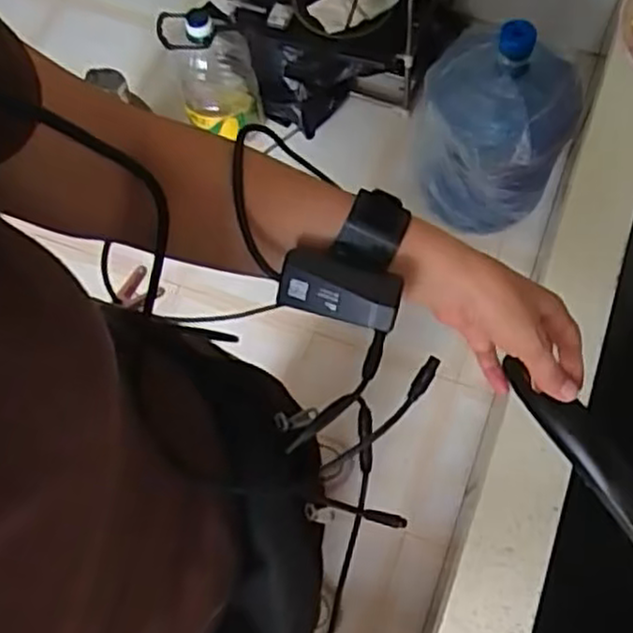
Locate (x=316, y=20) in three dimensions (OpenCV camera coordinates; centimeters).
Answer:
(0.3, -61.8, 149.9)

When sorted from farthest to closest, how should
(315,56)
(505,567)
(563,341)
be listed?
1. (315,56)
2. (505,567)
3. (563,341)

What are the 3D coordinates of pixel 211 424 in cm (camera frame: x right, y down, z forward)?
(-6.8, 7.1, 50.4)

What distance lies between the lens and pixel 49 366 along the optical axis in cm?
27.1

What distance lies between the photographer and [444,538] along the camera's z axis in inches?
52.42

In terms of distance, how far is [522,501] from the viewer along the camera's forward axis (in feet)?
2.169

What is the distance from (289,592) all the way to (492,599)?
22.1cm

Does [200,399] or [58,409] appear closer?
[58,409]

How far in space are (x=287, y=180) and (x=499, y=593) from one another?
1.378 feet

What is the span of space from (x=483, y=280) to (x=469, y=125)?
2.955ft

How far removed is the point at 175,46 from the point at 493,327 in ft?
3.881

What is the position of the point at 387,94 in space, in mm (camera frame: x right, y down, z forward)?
(172, -531, 1708)

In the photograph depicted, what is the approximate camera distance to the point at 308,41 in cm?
151.6

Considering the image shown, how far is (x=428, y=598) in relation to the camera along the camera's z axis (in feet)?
4.245

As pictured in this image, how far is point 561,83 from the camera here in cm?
130.8

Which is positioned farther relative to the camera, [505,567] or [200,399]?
[505,567]

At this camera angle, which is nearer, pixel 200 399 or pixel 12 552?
pixel 12 552

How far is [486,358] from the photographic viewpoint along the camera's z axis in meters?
0.528

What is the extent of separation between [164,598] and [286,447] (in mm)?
131

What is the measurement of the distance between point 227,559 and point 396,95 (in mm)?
1419

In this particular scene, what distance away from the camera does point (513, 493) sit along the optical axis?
66.5 centimetres

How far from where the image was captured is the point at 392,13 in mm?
1520

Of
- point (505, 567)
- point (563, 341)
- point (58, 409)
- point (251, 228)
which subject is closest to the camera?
point (58, 409)
